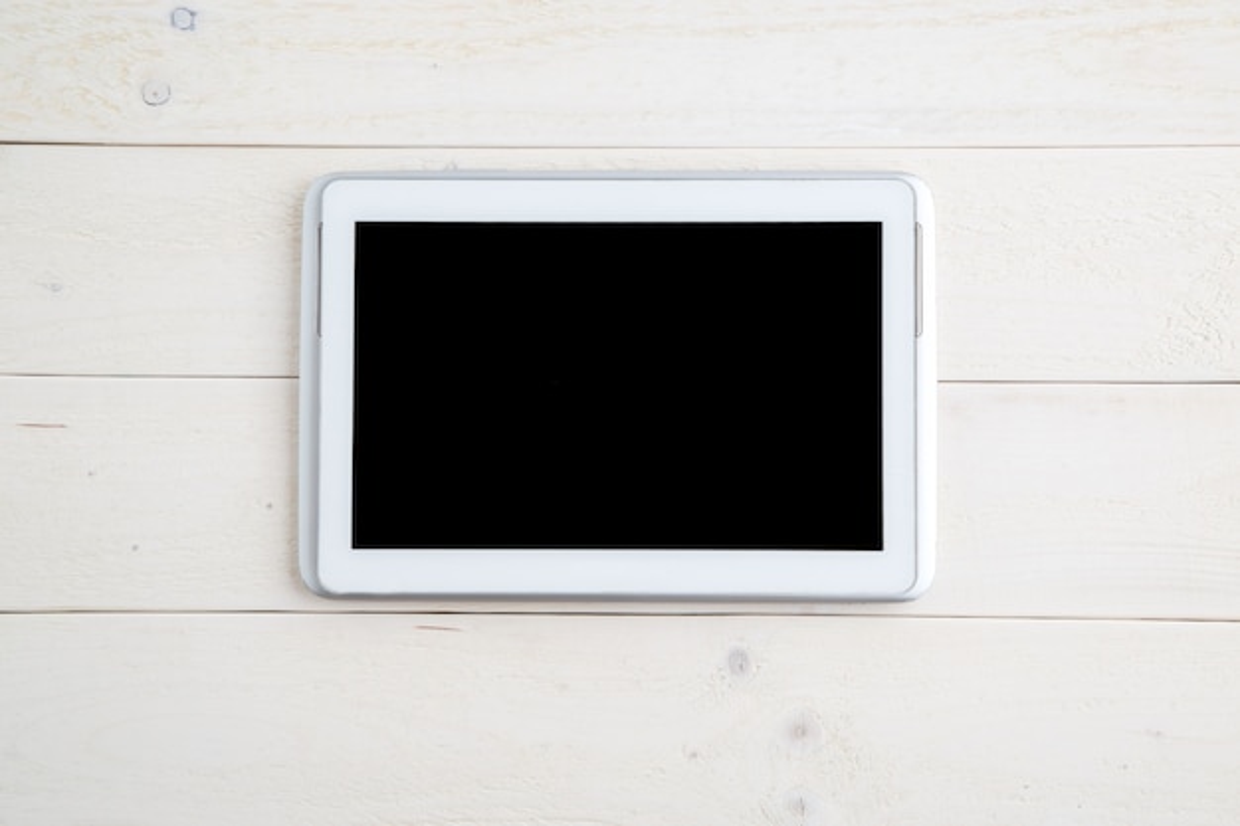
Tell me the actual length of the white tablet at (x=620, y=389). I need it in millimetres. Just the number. 258
